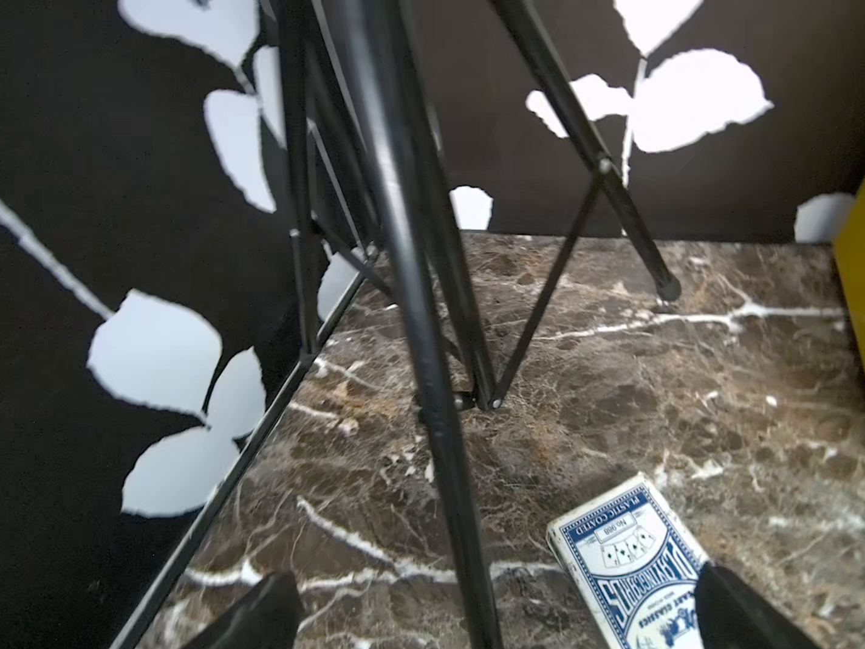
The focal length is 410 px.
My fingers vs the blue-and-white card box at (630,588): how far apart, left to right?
2.7 inches right

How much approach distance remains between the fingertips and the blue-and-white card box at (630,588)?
Roughly 2.7 inches

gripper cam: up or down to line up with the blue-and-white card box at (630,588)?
Down

